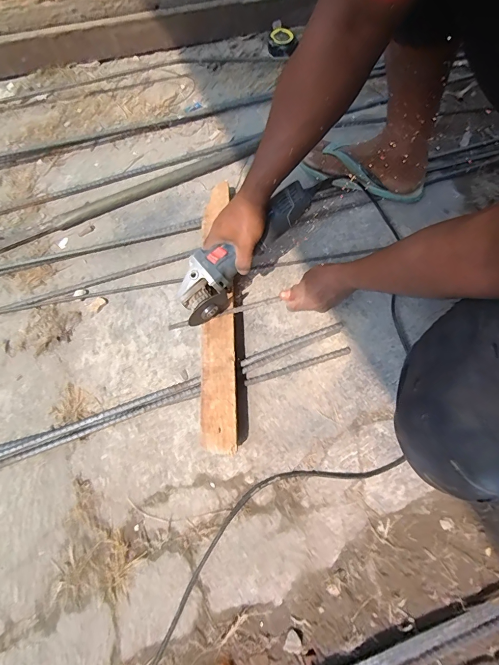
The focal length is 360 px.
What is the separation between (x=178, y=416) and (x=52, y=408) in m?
0.22

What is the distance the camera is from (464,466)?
0.29m

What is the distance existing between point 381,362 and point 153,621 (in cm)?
51.6

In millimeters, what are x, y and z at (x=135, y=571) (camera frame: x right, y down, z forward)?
(-166, 348, 587)

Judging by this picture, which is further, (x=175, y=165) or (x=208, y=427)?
(x=175, y=165)

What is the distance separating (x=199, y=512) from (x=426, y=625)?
35.5cm

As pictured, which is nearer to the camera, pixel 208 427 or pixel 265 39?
pixel 208 427

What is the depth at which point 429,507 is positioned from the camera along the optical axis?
1.926 ft

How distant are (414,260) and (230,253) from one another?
0.27 meters

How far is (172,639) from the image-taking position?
56.0 centimetres

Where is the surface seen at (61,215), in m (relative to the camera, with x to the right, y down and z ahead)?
(-0.386, -0.245, 0.747)

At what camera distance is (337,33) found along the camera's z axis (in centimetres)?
35.0

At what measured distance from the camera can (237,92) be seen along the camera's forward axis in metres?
0.83

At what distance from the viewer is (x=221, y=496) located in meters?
0.60

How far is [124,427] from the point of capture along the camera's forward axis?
644mm

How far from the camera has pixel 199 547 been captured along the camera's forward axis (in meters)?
0.59

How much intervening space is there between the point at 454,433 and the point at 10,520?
66.4 cm

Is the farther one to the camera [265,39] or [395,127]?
[265,39]

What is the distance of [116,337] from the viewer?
68.9 cm

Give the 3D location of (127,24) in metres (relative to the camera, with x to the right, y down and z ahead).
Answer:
(-0.290, -0.734, 0.805)

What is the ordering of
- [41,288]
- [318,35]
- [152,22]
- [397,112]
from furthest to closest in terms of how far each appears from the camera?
[152,22] > [41,288] > [397,112] > [318,35]

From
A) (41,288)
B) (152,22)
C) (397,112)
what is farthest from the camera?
(152,22)

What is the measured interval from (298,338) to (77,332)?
0.41 m
